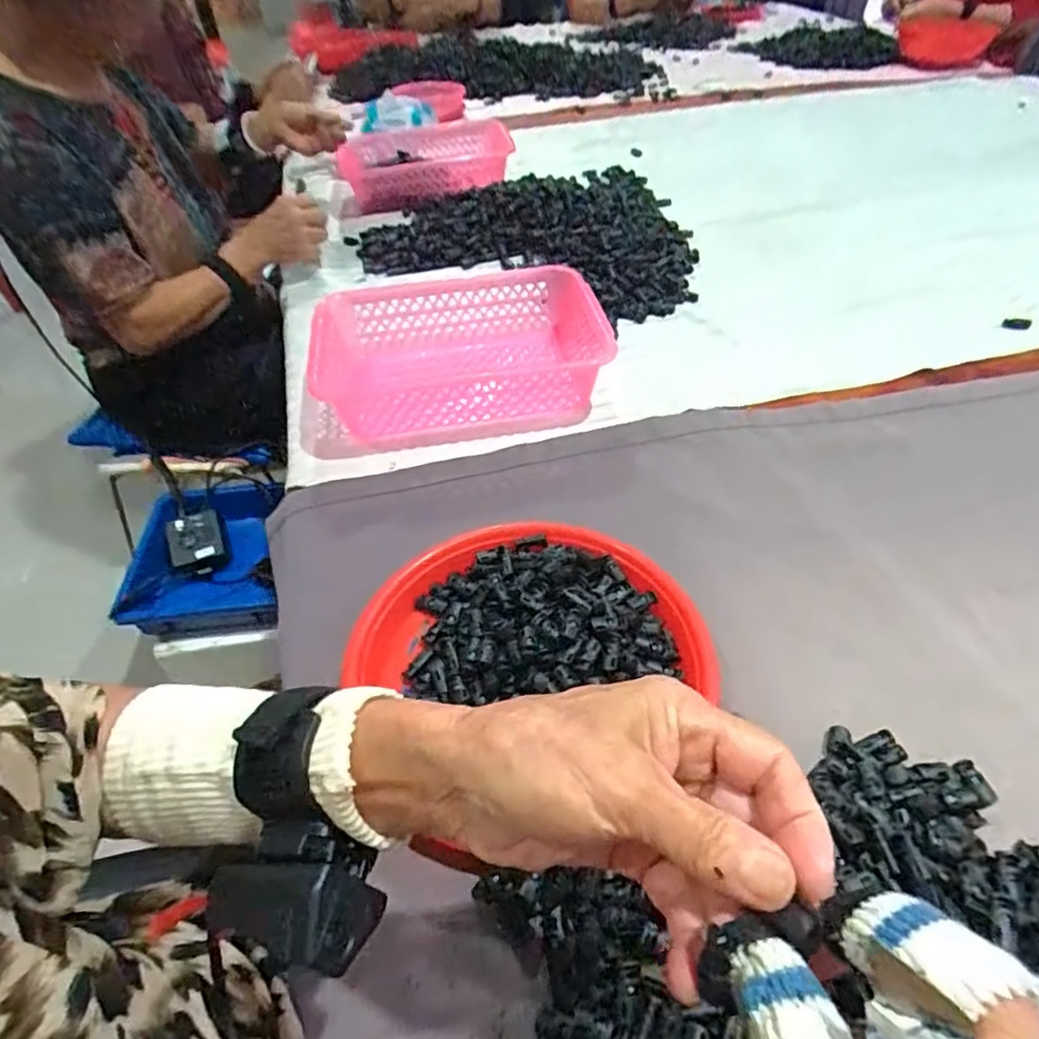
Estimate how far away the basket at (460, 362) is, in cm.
72.8
